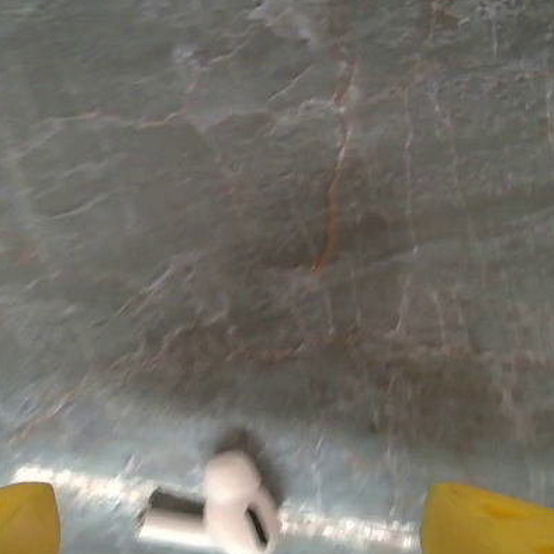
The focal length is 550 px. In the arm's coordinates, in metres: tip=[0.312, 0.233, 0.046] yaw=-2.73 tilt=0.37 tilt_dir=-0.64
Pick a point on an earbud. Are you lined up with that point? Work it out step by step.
Earbud: pixel (228, 509)
Spot straight below the gripper: (264, 441)
Offset right in the image ~ -0.006 m
Offset up in the image ~ -0.012 m
Image right, in the arm's axes = (cos(yaw), sin(yaw)) = (cos(-2.73), sin(-2.73)) = (-0.916, -0.400)
Image up, in the arm's axes = (-sin(yaw), cos(yaw)) = (0.400, -0.916)
Move = offset right * image right + offset up * image up = -0.006 * (-0.916, -0.400) + (-0.012) * (0.400, -0.916) = (0.001, 0.013) m
New position = tip + move = (0.312, 0.233) + (0.001, 0.013) = (0.313, 0.246) m
Length of the move = sqrt(0.001**2 + 0.013**2) = 0.013 m
Lined up (within 0.02 m)? 0.013 < 0.02, so yes
